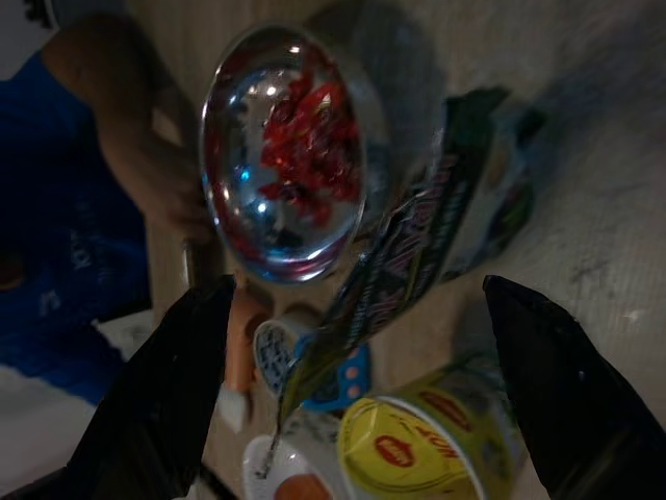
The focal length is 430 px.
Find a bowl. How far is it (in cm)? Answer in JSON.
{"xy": [276, 242], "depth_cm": 33.2}
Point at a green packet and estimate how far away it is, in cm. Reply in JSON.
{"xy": [459, 216], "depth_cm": 16.3}
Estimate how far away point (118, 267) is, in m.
0.697
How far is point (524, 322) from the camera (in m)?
0.088
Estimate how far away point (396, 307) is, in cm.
16.9
